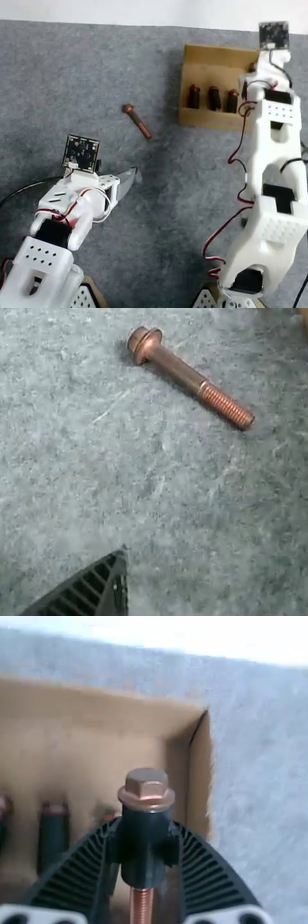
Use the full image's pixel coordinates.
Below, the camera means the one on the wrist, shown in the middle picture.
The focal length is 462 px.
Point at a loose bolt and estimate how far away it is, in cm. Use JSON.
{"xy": [189, 375], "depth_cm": 23.2}
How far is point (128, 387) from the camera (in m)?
0.238
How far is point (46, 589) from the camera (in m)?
0.185
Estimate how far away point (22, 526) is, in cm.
19.8
